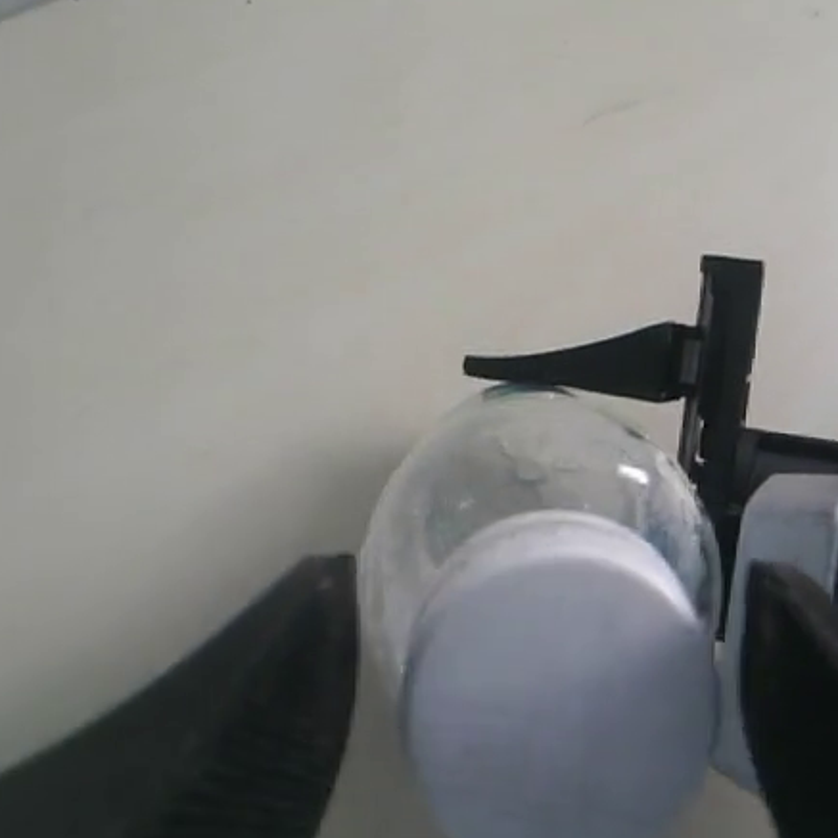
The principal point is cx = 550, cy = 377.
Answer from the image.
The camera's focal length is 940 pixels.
Determine the vector, in inches, from the camera's origin to the bottle, with components along x right, y down, z forward.
[0.0, 0.9, 4.1]
